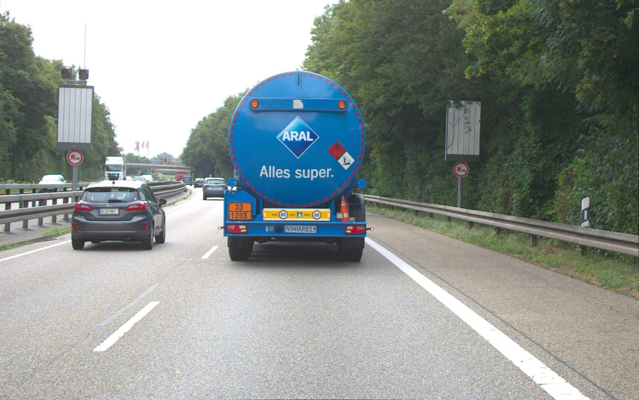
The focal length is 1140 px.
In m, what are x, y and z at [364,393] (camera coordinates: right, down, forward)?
(0.34, 1.40, 8.17)

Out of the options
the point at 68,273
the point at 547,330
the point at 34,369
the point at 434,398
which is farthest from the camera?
the point at 68,273

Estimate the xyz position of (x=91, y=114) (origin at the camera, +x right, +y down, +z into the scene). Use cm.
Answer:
(-842, -302, 4247)

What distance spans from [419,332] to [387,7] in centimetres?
2887

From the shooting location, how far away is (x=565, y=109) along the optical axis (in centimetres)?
3618

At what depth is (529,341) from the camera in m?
10.9

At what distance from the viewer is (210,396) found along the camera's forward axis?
317 inches

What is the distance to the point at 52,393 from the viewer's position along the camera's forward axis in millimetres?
8080

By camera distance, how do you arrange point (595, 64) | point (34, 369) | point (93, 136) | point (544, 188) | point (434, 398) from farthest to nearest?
1. point (93, 136)
2. point (544, 188)
3. point (595, 64)
4. point (34, 369)
5. point (434, 398)

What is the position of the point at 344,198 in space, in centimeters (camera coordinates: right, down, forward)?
(45, 5, 1915)

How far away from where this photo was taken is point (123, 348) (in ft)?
33.8

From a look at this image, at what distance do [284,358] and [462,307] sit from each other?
14.7 ft

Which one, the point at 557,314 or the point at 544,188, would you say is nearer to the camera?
the point at 557,314

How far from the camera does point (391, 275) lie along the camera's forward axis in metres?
18.2

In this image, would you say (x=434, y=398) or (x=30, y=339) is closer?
(x=434, y=398)

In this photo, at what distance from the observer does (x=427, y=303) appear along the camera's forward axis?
14326mm

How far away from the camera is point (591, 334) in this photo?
11517 millimetres

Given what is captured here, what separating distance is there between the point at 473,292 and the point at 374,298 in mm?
1764

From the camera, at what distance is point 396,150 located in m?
71.6

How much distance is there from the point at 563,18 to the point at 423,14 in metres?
16.3

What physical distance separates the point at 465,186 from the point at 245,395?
4285 cm

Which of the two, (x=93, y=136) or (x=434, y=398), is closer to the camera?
(x=434, y=398)

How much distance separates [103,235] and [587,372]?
48.9 ft
